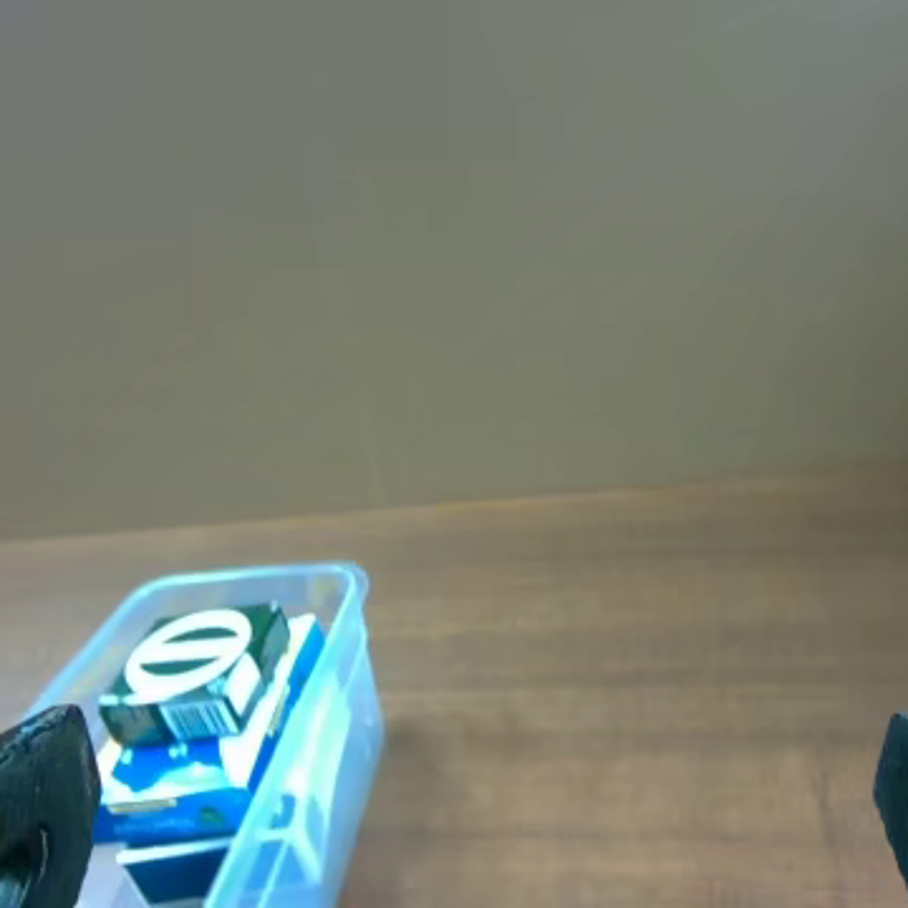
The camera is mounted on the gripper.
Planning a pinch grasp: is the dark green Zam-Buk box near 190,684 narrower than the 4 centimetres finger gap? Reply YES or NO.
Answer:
NO
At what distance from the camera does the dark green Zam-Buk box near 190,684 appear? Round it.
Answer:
It's 0.35 metres away.
